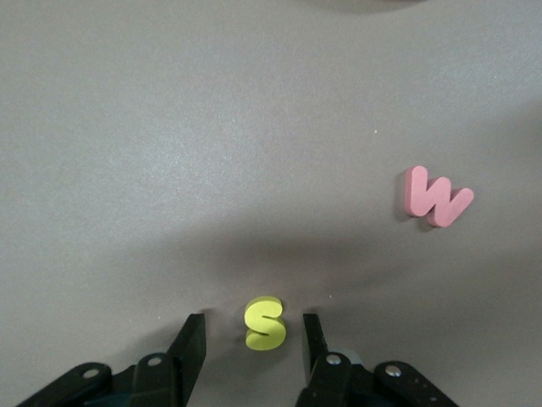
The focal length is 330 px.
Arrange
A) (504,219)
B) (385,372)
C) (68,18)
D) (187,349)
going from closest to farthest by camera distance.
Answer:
1. (385,372)
2. (187,349)
3. (68,18)
4. (504,219)

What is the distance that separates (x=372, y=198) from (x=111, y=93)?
139 mm

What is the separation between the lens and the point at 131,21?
0.157m

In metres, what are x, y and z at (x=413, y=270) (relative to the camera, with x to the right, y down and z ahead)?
(0.073, 0.033, 0.171)

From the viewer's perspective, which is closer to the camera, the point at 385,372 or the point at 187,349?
the point at 385,372

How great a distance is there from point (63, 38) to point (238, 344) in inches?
6.71

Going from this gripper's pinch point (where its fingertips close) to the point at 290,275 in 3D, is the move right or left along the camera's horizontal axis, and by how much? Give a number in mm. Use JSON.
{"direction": "right", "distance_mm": 19}

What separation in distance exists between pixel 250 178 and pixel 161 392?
10.0cm

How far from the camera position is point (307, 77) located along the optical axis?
6.46 inches

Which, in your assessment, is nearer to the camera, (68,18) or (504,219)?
(68,18)

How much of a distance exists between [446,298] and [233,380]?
0.391 feet

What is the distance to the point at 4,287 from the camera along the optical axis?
15.5cm

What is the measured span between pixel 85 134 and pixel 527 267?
0.782 ft

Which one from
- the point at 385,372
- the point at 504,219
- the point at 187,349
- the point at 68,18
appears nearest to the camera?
the point at 385,372

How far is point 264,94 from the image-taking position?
6.40 inches

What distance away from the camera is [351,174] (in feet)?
0.549

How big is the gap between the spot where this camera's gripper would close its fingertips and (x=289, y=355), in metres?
0.023

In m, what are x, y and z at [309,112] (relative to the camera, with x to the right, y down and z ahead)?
(0.018, -0.048, 0.165)

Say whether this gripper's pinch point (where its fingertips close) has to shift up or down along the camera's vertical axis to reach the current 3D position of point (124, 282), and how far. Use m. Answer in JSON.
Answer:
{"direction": "up", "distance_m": 0.025}

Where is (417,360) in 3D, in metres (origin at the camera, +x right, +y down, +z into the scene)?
(0.076, 0.081, 0.173)

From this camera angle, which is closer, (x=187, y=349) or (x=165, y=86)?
(x=187, y=349)

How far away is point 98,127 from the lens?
157 millimetres

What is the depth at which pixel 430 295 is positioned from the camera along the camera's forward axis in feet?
0.565

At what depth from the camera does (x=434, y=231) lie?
172 millimetres

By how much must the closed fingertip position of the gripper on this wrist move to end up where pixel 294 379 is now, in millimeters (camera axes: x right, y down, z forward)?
(21, 26, 3)

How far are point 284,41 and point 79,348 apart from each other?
18.1 centimetres

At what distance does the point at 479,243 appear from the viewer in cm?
17.4
